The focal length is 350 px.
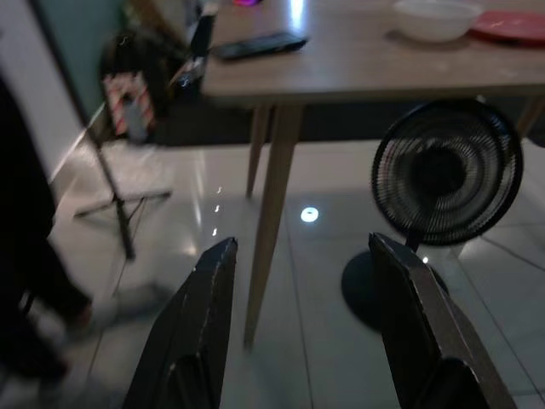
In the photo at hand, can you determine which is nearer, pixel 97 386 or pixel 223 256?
pixel 223 256

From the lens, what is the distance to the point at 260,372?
864mm

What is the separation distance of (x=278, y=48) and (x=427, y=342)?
20.42 inches

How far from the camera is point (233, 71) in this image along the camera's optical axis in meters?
0.460

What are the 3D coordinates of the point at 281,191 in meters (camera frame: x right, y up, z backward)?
(0.009, 0.021, -0.622)

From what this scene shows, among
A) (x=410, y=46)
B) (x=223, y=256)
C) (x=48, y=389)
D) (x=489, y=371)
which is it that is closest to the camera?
(x=489, y=371)

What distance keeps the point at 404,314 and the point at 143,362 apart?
0.200 feet

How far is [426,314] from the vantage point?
0.070m

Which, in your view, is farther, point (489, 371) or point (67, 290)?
point (67, 290)

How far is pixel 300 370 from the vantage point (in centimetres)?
86.7

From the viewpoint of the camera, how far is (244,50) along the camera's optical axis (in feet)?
1.675

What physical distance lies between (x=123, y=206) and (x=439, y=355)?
129.6cm

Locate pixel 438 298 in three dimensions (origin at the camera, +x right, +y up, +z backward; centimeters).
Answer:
(3.3, -2.0, -7.2)

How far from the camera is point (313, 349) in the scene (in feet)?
2.968

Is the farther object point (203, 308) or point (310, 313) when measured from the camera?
point (310, 313)

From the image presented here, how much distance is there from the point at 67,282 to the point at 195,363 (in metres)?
0.918

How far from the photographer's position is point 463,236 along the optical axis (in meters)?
0.736

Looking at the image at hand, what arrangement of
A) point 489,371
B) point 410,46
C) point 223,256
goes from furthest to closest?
point 410,46, point 223,256, point 489,371

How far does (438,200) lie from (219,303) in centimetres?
76.5

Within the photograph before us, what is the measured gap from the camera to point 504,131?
707 millimetres

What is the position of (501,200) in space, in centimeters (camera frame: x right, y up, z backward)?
(46.7, 0.5, -72.4)

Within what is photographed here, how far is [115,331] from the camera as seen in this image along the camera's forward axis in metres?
0.956
